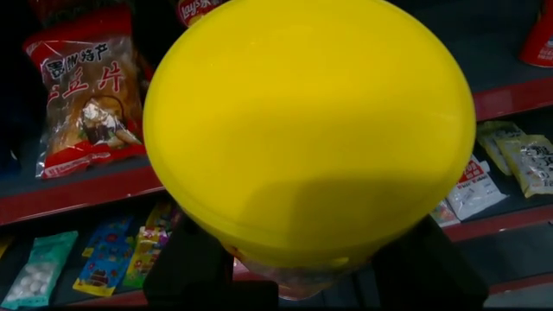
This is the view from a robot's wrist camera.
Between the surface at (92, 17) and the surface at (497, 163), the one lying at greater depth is the surface at (497, 163).
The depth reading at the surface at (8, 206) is 0.43 meters.
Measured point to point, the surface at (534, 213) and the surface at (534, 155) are 0.16 meters apart.
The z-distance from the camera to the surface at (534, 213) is 0.70 meters.
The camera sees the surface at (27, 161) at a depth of 0.52 meters.
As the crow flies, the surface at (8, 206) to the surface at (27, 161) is 0.13 meters.
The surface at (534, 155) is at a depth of 0.75 meters.
